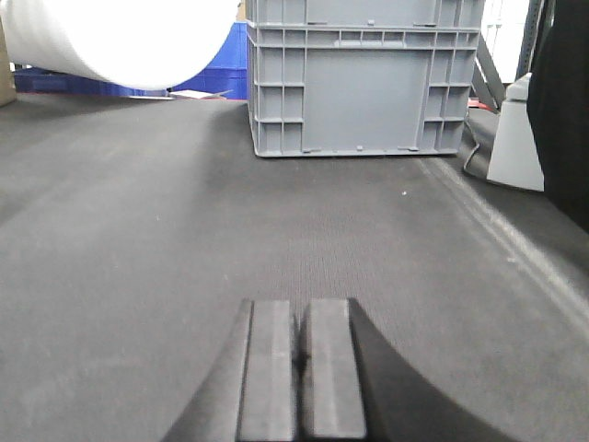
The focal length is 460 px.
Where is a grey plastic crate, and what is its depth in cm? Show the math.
Location: (363, 77)
Opposite edges: (363, 30), (363, 155)
Span in the image = 155 - 30 = 125 px
Real span ~ 22.3 cm
Distance from the camera = focal length * real span / span in the image = 460 * 22.3 / 125 = 82.1 cm
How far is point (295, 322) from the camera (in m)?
0.115
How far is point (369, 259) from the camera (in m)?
0.528
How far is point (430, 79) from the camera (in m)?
0.841
